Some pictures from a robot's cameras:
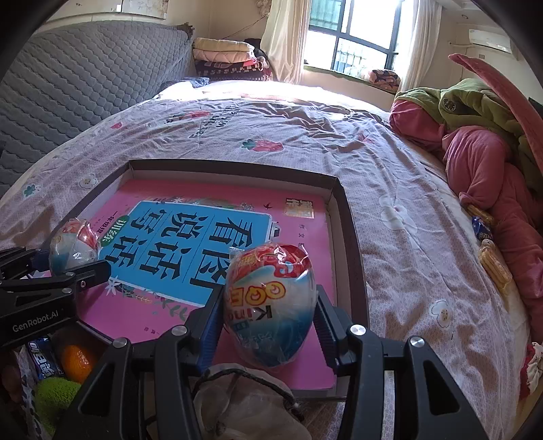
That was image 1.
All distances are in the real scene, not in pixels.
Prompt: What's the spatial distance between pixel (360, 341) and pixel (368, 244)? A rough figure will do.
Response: Around 15 centimetres.

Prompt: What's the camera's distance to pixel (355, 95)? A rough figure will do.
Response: Pixel (355, 95) sits about 204 centimetres away.

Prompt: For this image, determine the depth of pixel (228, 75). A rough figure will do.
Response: Around 133 centimetres.

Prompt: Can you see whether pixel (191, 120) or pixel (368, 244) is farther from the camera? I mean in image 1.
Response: That's pixel (191, 120).

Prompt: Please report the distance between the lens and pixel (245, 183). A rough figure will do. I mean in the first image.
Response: It's about 25 centimetres away.

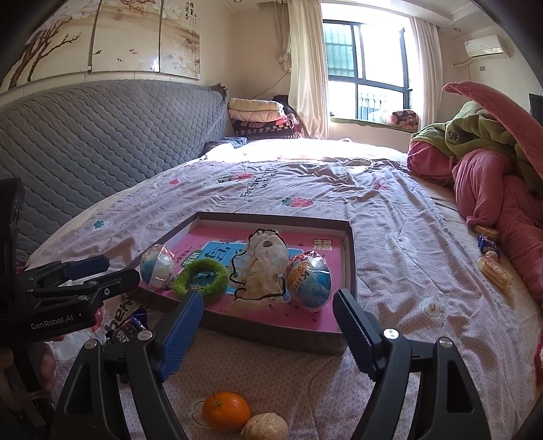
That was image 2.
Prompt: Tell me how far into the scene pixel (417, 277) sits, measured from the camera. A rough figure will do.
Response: 24 centimetres from the camera.

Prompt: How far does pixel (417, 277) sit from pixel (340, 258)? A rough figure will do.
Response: About 12 centimetres apart.

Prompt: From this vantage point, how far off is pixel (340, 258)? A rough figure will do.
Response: That's 29 centimetres.

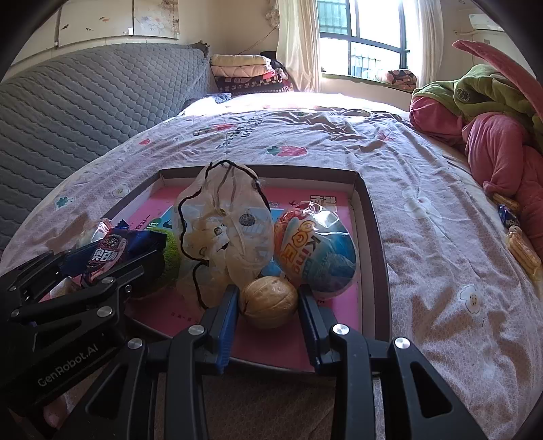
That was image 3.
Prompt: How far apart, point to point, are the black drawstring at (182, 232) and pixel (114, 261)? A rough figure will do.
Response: approx 5 centimetres

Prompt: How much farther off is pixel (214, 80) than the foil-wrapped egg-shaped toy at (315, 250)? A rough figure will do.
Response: It's 126 centimetres farther away.

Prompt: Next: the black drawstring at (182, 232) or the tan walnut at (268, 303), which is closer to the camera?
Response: The tan walnut, it seems.

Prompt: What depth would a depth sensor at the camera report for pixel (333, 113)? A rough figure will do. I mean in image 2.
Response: 262 centimetres from the camera.

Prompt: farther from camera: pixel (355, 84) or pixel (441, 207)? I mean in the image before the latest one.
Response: Pixel (355, 84), by depth.

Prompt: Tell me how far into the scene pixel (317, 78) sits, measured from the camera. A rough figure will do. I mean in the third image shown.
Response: Pixel (317, 78) sits about 189 centimetres away.

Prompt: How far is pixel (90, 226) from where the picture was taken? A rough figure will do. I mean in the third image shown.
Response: I'd say 15 centimetres.

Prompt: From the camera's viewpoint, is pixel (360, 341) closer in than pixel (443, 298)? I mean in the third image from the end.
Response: yes

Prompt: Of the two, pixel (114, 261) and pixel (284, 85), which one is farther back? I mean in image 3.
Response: Pixel (284, 85) is deeper.

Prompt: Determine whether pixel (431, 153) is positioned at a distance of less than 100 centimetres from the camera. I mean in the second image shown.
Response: yes

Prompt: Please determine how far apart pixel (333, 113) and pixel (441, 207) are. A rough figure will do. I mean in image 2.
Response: The distance is about 283 centimetres.

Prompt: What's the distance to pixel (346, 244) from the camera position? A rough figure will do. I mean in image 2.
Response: Depth: 31 centimetres.

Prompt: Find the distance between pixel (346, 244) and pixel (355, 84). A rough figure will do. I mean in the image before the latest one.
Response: approx 352 centimetres

